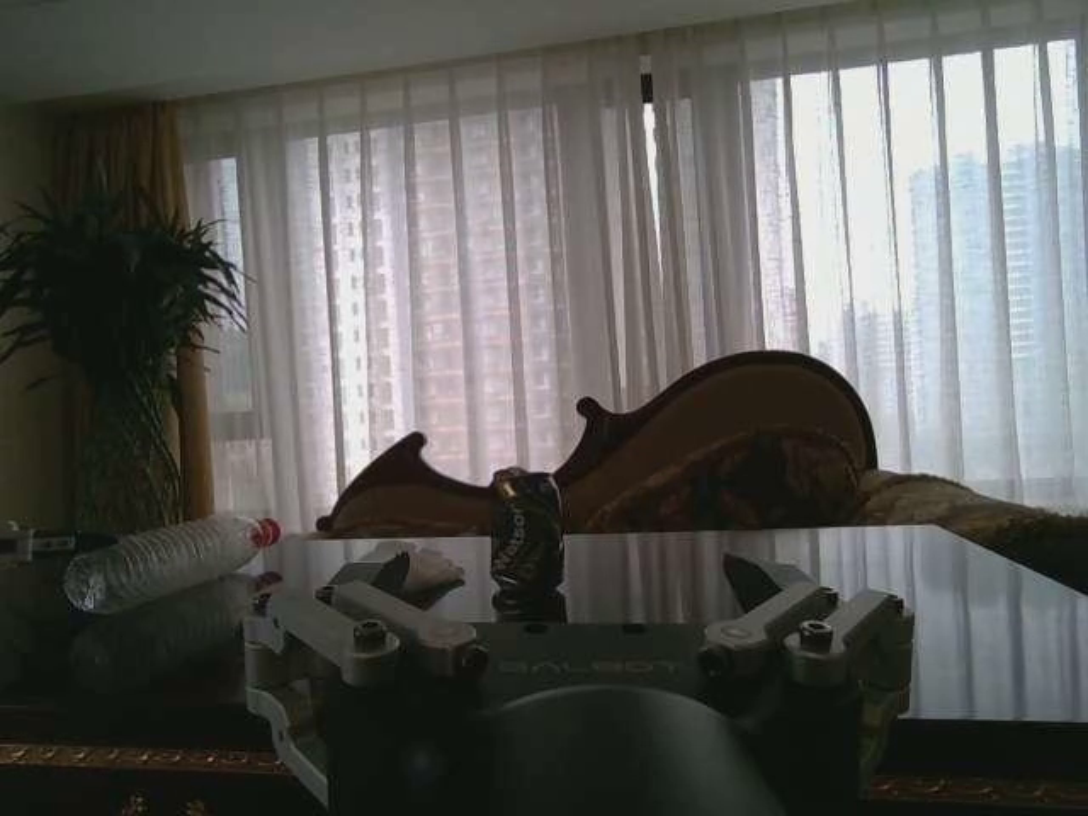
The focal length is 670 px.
Along whichever side is longest, how long is the can located at 529,529?
95 mm
How much distance lies between the bottle located at 164,561 and the can located at 529,529, point to point?
328 mm
Find the distance between the can located at 529,529 and the camera.
532 mm
